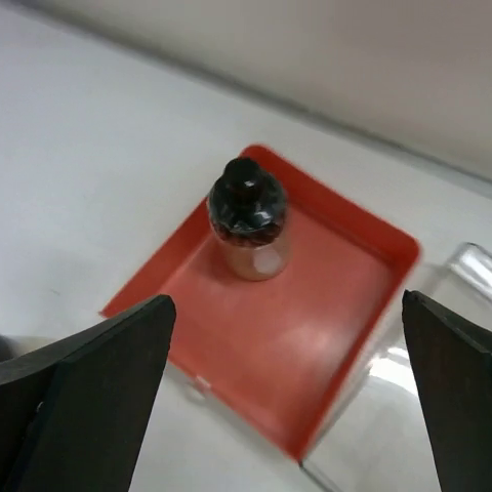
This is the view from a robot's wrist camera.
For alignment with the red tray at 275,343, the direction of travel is left.
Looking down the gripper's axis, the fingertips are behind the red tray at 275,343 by 8.4 cm.
